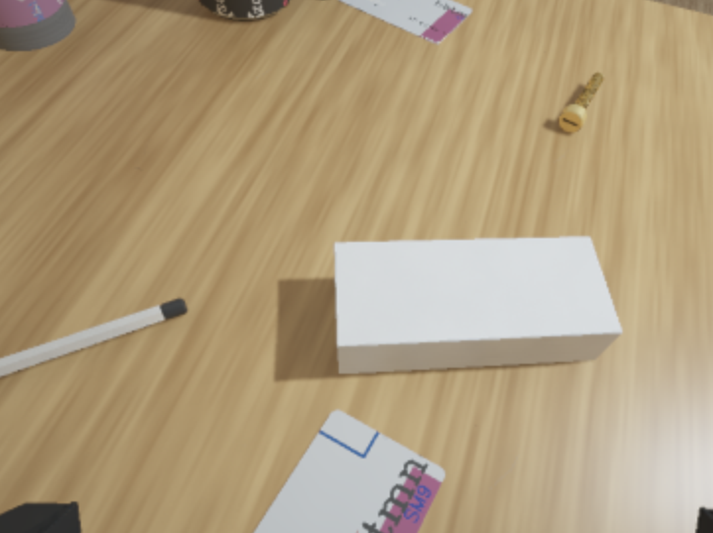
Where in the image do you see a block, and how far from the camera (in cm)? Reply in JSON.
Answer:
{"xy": [469, 303], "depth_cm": 20.9}

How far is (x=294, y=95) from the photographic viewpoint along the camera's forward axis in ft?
1.08

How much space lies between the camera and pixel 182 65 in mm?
342

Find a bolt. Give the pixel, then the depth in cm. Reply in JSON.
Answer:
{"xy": [576, 113], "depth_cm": 30.1}

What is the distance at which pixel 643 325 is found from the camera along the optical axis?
23.5cm

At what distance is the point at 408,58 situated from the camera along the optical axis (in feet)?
1.16

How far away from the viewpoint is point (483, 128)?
31.4 centimetres

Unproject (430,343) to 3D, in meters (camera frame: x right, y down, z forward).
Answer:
(0.031, 0.031, 0.200)

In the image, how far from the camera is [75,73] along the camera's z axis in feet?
1.10

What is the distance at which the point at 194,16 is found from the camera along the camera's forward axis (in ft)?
1.22

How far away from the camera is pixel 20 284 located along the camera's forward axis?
25.0cm
